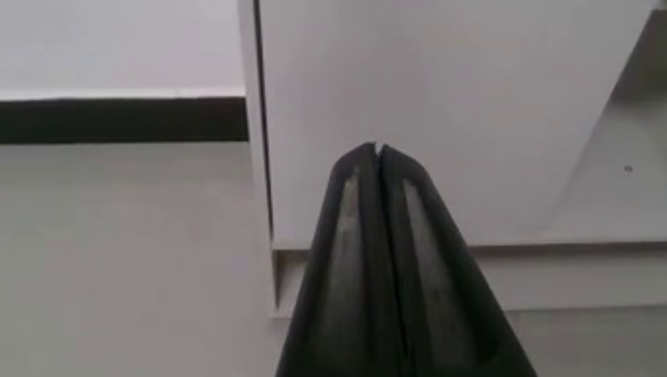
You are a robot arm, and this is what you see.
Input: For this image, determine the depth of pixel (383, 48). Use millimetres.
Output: 380
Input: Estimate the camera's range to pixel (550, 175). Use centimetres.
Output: 48.3
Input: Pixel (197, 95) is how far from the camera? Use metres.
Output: 0.722
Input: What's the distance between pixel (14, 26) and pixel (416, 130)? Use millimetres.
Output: 451
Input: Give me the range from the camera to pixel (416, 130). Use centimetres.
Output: 43.4
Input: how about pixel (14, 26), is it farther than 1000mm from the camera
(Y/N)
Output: N
